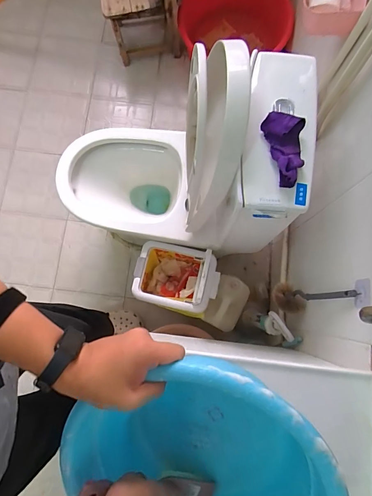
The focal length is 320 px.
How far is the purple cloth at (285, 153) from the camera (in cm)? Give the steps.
Opposite edges: (283, 112), (281, 187)
Actual size parallel to the image plane ≈ 14.7 cm
Apparent size = √((283 − 281)² + (187 − 112)²) = 75 px
Distance from the camera = focal length × actual size / apparent size = 320 × 14.7 / 75 = 62.7 cm
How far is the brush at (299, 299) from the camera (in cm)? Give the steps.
Opposite edges: (273, 288), (357, 296)
Actual size parallel to the image plane ≈ 21.1 cm
Apparent size = √((357 − 273)² + (296 − 288)²) = 84 px
Distance from the camera = focal length × actual size / apparent size = 320 × 21.1 / 84 = 80.4 cm
